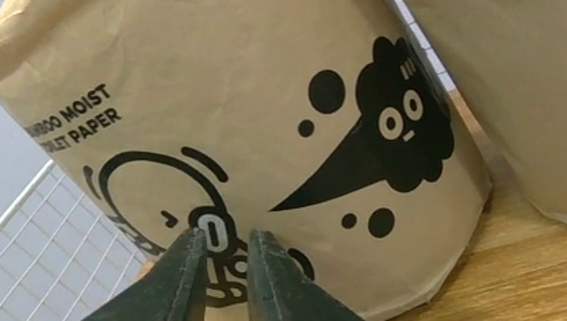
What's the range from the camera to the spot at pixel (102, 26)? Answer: The spot at pixel (102, 26) is at a depth of 11.7 cm.
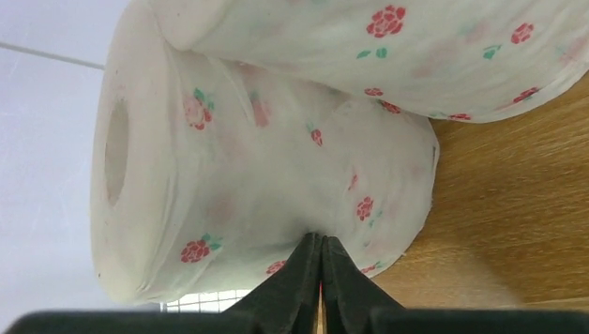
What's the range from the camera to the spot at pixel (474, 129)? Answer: The spot at pixel (474, 129) is at a depth of 15.3 cm.
